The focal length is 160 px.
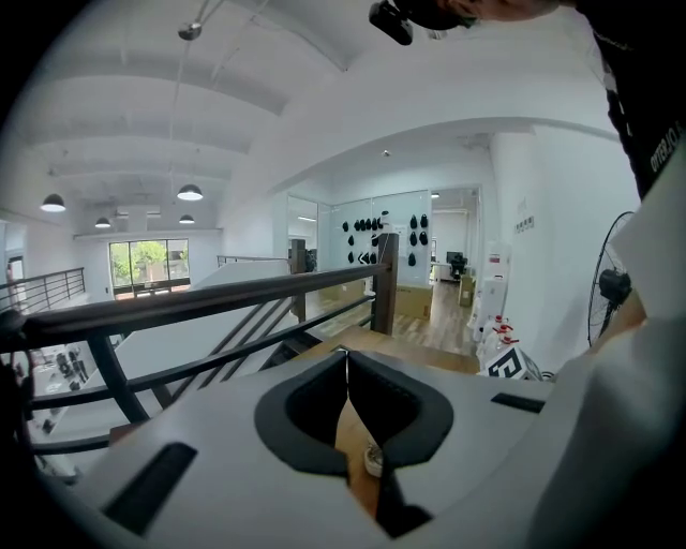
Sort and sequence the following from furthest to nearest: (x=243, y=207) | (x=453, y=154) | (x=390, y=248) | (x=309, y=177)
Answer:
(x=243, y=207)
(x=453, y=154)
(x=309, y=177)
(x=390, y=248)

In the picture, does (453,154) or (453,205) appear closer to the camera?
(453,154)

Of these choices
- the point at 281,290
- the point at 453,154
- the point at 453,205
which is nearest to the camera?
the point at 281,290

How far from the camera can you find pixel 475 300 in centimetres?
219.7

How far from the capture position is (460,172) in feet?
7.38

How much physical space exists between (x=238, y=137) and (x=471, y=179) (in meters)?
4.65

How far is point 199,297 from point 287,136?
2.76 meters

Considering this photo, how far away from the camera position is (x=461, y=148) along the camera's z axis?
2.13 meters

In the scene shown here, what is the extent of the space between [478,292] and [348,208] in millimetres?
3229

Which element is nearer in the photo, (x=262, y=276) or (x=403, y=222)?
(x=262, y=276)

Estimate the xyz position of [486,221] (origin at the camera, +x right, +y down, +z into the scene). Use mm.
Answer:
(2357, -874, 2124)

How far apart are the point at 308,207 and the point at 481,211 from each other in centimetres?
378.9

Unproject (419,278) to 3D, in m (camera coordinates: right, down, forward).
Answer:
(1.447, 0.087, 2.959)

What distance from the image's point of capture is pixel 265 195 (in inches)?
103.73

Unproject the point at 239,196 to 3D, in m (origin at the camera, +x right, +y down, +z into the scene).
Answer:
(-2.486, -1.828, 3.235)

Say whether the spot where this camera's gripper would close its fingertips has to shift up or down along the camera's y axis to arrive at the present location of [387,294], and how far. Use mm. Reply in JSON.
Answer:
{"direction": "down", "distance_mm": 126}

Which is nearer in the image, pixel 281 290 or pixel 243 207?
pixel 281 290

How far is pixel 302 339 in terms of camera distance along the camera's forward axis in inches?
82.43

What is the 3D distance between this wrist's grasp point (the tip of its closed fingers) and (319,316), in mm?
683

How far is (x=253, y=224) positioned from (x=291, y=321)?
2425 mm

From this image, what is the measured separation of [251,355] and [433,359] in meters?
2.07

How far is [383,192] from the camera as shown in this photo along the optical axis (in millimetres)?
3195

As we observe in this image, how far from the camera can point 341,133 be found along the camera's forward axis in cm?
141.1

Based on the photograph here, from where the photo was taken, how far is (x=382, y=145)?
1284 mm

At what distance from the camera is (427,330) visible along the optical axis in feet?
7.08

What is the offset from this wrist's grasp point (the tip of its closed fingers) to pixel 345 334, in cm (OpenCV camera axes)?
(-0.3, 22.4, 60.7)

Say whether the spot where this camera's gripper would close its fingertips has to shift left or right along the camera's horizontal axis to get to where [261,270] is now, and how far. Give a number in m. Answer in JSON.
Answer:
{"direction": "left", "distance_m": 1.079}
